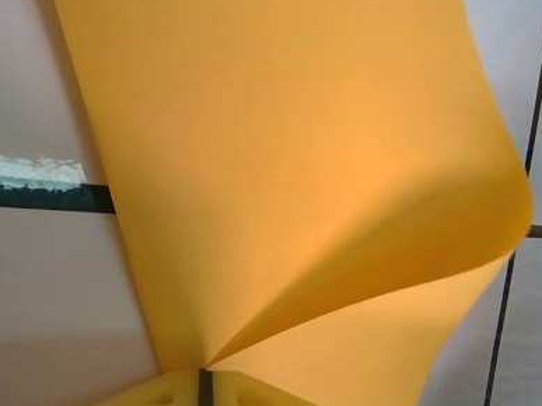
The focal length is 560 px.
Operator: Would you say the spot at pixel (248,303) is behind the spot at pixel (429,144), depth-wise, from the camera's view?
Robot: No.
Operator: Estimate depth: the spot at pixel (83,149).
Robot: 7.5 centimeters.
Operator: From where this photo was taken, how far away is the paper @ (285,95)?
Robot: 10.0 centimeters.
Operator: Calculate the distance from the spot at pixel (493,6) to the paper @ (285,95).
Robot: 7.7 centimeters.
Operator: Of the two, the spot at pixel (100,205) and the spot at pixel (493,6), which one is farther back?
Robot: The spot at pixel (493,6).
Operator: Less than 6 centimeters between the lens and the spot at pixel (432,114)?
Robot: No.
